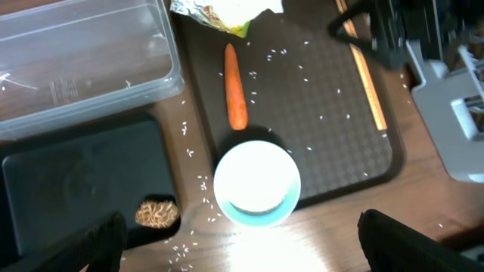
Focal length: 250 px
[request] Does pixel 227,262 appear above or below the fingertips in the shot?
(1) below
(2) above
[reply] (1)
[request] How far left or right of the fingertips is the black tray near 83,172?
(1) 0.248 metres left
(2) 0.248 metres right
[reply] (1)
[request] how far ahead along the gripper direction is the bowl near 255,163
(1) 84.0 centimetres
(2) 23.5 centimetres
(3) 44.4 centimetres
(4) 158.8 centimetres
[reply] (2)
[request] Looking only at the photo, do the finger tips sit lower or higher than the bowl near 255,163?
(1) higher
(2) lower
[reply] (2)
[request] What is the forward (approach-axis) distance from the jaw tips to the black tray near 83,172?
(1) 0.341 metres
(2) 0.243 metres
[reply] (2)
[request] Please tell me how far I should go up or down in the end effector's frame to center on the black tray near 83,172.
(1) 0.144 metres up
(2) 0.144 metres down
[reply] (2)
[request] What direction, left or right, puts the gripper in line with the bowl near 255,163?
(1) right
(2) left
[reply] (1)
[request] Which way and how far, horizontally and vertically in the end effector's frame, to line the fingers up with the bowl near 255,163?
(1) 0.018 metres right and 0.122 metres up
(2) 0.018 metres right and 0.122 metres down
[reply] (2)
